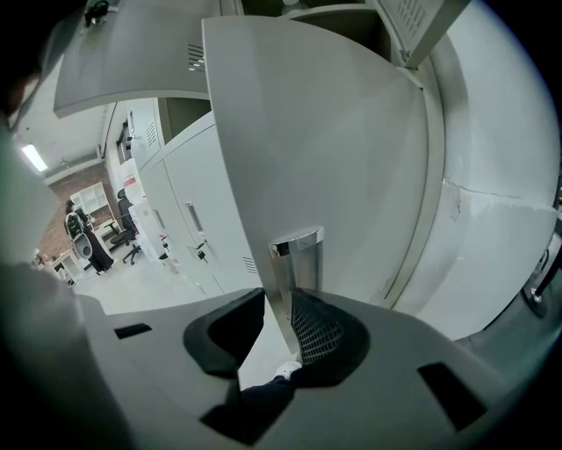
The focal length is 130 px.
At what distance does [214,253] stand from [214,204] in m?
0.19

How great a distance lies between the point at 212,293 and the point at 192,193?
546mm

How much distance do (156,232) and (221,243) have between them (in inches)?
47.81

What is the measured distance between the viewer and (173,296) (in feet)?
3.15

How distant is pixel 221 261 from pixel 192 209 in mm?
187

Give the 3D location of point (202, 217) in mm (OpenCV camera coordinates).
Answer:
(-213, -13, 338)

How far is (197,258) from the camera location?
47.5 centimetres

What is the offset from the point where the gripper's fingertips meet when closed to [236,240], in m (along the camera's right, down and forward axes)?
(-0.101, -0.006, 0.221)

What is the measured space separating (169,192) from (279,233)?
441 millimetres

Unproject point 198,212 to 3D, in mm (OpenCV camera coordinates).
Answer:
(-221, -27, 333)

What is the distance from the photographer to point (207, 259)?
0.44 metres

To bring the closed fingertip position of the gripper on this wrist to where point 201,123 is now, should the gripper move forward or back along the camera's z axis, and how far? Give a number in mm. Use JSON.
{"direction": "forward", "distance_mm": 105}

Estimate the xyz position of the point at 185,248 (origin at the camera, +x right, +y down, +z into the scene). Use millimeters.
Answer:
(-383, 108, 474)

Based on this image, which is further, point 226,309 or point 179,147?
point 179,147

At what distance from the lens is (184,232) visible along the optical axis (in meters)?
0.42

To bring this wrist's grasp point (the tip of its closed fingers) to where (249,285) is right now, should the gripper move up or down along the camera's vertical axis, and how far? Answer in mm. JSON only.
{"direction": "down", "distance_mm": 157}

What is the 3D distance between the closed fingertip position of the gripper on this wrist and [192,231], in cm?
39.8

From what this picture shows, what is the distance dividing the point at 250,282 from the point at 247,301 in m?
0.35

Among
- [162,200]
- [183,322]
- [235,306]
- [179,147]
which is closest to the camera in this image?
[183,322]

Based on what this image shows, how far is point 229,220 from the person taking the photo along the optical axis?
30.3 cm

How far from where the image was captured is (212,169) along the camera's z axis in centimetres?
25.4

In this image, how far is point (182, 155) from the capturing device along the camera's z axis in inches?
10.46

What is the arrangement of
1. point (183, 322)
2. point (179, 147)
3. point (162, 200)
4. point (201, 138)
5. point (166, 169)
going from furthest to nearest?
point (162, 200)
point (166, 169)
point (179, 147)
point (201, 138)
point (183, 322)

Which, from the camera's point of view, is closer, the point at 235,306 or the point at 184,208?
the point at 235,306

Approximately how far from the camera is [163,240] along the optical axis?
49.2 centimetres

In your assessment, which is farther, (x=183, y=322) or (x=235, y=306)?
(x=235, y=306)

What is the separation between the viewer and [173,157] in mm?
280
